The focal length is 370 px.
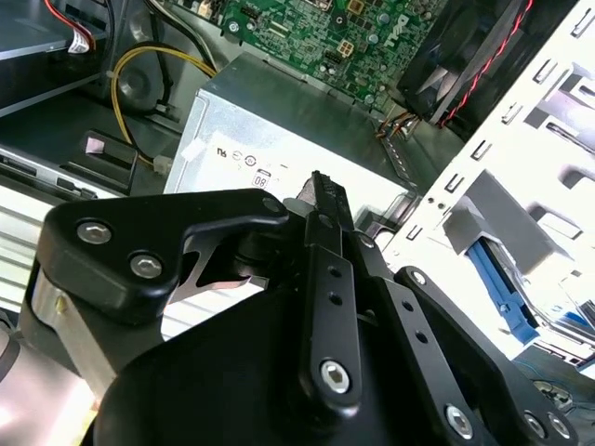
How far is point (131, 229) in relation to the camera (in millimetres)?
79

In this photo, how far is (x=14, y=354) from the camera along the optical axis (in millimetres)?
389

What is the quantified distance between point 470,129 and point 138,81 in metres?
0.289

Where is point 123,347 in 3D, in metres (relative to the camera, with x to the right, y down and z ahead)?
(-0.031, 0.023, 0.065)

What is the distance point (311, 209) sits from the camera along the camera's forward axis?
132mm

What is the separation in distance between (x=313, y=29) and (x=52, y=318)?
295mm

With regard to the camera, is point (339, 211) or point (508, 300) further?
point (508, 300)

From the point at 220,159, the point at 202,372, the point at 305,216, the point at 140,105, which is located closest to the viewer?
the point at 202,372

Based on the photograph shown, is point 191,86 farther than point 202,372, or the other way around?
point 191,86

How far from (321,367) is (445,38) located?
231 mm

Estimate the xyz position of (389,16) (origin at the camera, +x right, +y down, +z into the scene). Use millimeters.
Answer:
(73, -162, 288)

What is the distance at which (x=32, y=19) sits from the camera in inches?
10.09

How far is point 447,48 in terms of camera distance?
0.717 feet

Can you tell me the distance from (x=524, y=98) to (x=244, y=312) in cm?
17.4

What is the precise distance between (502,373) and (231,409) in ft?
0.211

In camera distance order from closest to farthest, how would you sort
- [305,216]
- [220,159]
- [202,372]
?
[202,372]
[305,216]
[220,159]

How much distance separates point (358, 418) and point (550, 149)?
39.3cm

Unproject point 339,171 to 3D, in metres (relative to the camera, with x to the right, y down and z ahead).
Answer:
(0.025, -0.029, 0.215)

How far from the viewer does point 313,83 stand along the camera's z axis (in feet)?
1.083

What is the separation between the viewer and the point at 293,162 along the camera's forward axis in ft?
0.701

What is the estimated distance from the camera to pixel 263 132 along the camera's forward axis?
205 millimetres

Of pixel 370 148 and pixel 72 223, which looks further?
pixel 370 148

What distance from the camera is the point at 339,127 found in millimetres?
260
